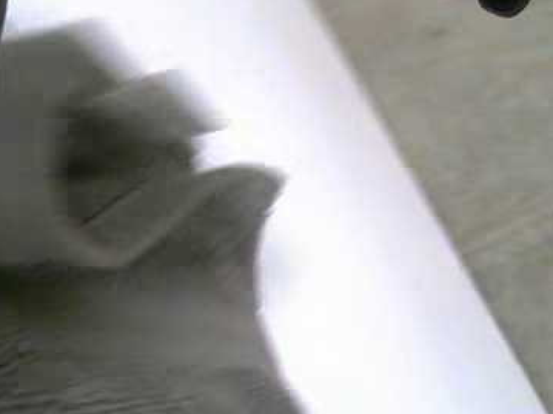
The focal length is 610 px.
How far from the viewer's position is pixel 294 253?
0.38 metres

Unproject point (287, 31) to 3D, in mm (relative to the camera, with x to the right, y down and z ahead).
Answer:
(11, -175, 593)

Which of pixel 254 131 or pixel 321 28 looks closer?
pixel 254 131

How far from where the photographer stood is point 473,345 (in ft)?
1.67

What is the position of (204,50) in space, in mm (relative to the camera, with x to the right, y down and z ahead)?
(-53, -116, 438)

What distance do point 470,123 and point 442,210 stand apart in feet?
0.29

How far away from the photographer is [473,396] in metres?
0.46

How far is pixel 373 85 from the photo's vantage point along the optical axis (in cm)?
66.5

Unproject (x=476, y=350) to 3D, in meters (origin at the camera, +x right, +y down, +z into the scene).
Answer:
(0.161, 0.115, 0.509)

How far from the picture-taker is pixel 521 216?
22.52 inches

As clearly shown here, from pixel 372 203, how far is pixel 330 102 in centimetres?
11.7

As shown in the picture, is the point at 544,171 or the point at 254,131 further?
the point at 544,171

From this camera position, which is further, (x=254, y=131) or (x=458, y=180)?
(x=458, y=180)

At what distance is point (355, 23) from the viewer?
26.91 inches

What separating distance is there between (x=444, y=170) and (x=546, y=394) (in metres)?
0.22

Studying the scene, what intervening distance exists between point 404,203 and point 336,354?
246 mm

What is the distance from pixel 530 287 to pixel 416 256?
0.404 feet

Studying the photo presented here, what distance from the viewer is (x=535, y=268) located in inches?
22.17

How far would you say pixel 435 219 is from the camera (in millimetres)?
606

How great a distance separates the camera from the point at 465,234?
1.967 ft

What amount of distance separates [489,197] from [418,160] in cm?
8.1
